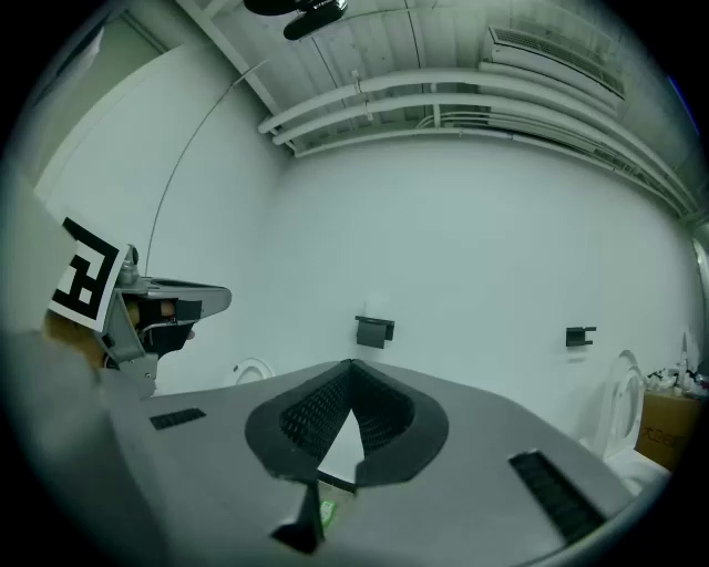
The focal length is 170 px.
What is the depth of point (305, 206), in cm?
127.3
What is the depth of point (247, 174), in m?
1.133
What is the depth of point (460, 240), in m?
0.810
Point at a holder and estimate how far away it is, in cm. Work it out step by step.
Position in the image: (374, 331)
Edges: (371, 347), (375, 319)
Apparent size = sqrt((375 - 371)**2 + (347 - 319)**2) = 28 px
Actual size ~ 13.2 cm
Distance from the camera = focal length * actual size / apparent size = 170 * 13.2 / 28 = 80.1 cm
